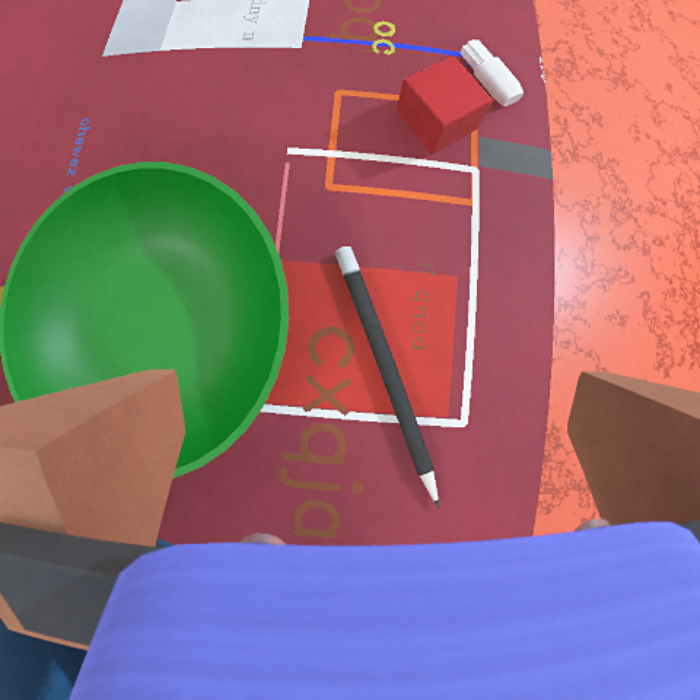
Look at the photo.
Lateral shift needed to align the end effector with the pen at pixel (388, 369)? (Unit: cm)
Answer: It's 1.2 cm to the right.
Lateral shift needed to align the end effector with the plug at pixel (492, 73)? (Unit: cm)
Answer: It's 7.1 cm to the right.
Lateral shift needed to align the end effector with the bowl at pixel (150, 298)? (Unit: cm)
Answer: It's 9.8 cm to the left.
